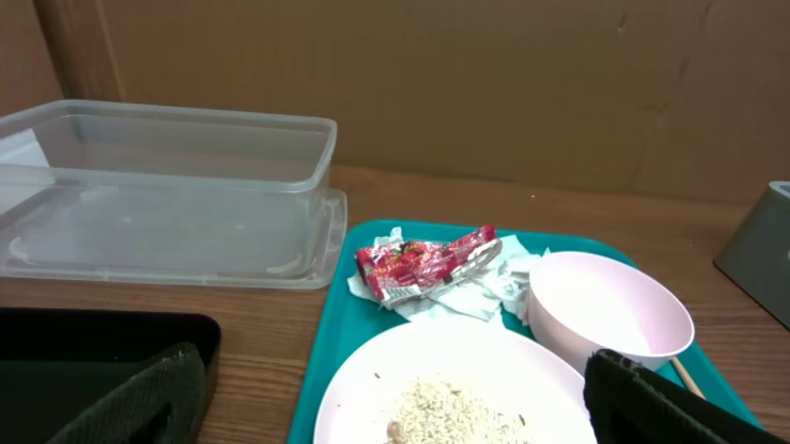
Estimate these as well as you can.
Input: From where this photo was taken, how far away is the plate at column 395, row 413? Tell me briefly.
Output: Roughly 0.259 meters from the viewpoint.
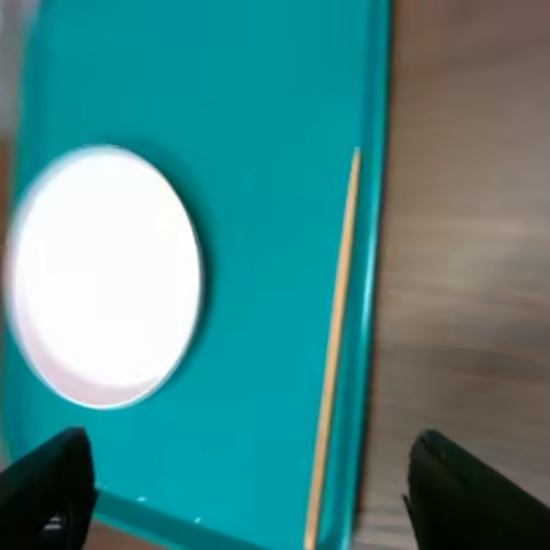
Input: From where this photo was taken, how far away is the white plate at column 104, row 277? Tell me briefly.
Output: Roughly 0.373 meters from the viewpoint.
